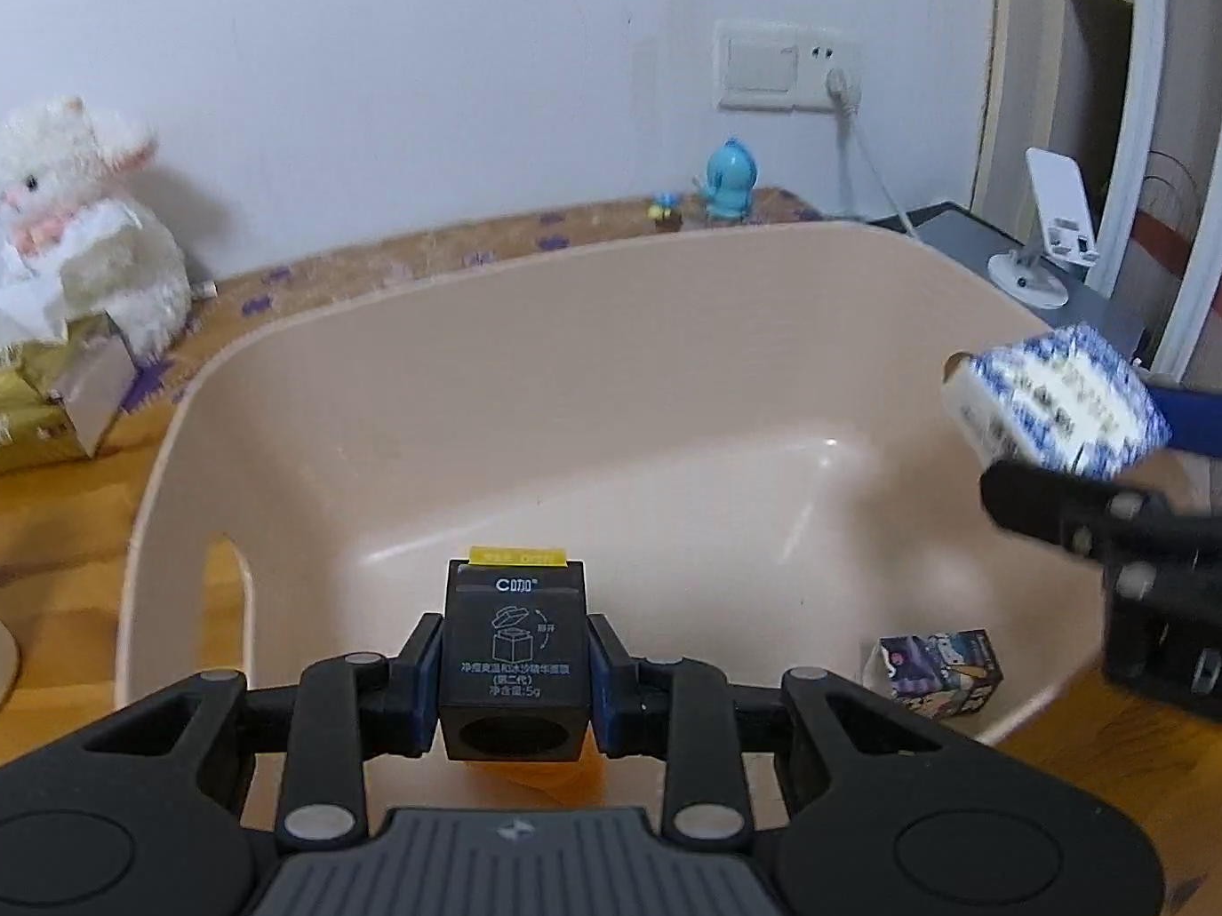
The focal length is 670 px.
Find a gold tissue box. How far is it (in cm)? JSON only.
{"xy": [25, 416], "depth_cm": 34.9}
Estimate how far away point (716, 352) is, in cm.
27.4
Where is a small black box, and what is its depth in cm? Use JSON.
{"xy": [515, 656], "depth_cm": 13.3}
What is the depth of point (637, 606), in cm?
25.8
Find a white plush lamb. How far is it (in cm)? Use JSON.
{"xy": [78, 220], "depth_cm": 37.8}
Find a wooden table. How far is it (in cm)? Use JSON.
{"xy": [43, 531], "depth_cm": 32.7}
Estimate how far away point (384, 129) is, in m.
0.502
